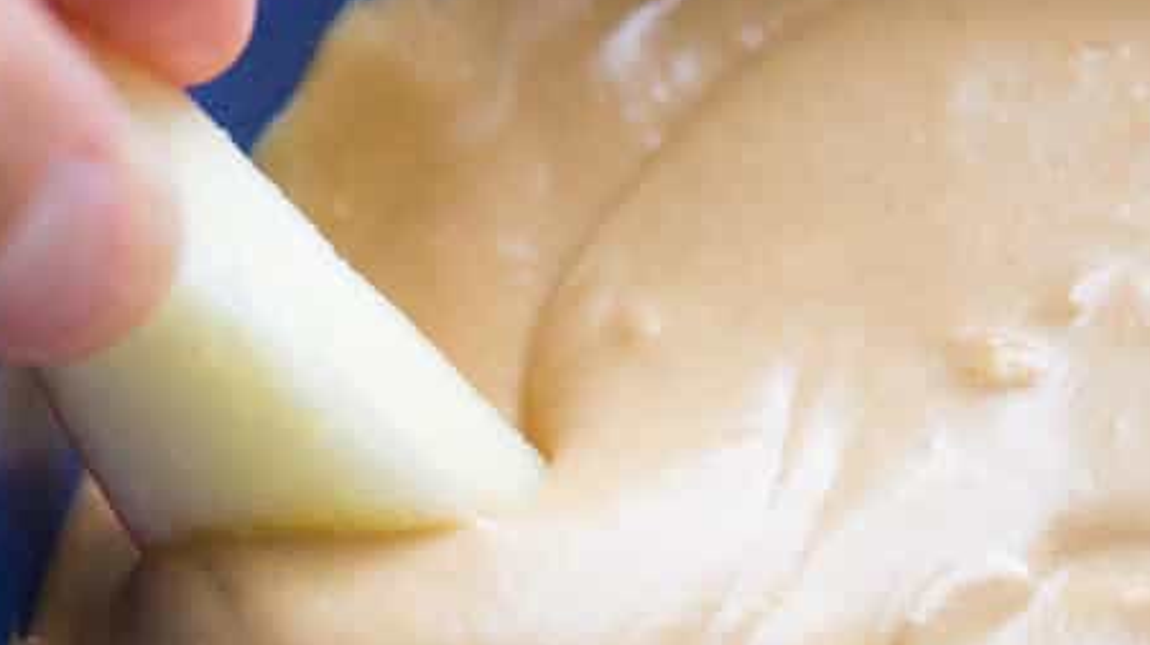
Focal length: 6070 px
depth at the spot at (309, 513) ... 39.3 centimeters
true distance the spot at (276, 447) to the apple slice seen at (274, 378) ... 0.6 centimeters
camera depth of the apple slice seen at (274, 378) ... 38.1 centimeters
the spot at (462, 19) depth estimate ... 42.8 centimeters
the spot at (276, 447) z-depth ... 38.6 centimeters
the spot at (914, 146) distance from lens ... 41.6 centimeters
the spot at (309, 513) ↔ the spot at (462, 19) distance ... 5.0 centimeters
